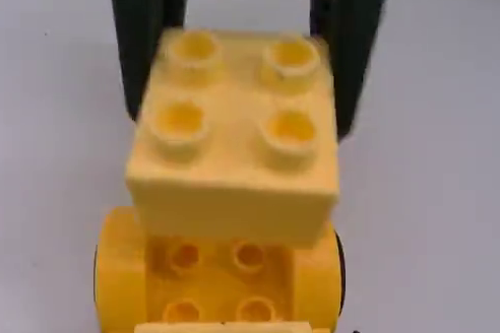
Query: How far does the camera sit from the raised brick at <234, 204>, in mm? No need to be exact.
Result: about 64 millimetres
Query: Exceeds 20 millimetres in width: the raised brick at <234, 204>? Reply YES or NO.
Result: YES
